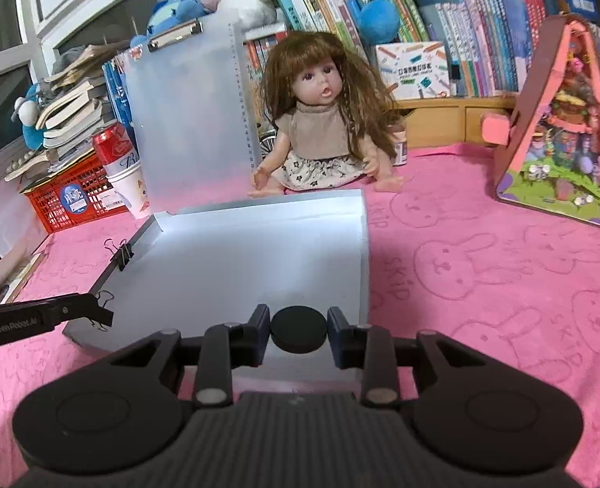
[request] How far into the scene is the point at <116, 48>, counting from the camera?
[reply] Somewhere near 37.7 centimetres.
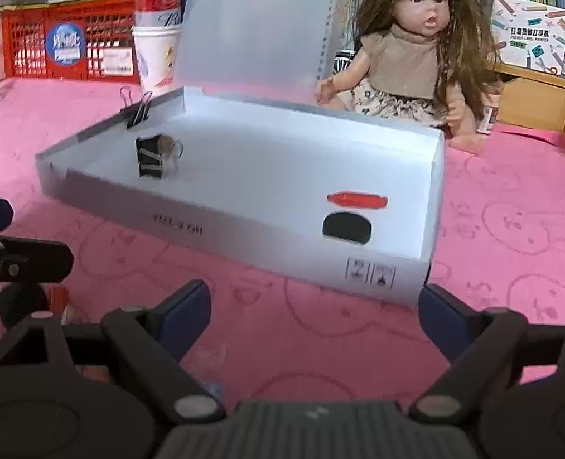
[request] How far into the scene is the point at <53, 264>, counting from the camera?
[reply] Somewhere near 17.0 centimetres.
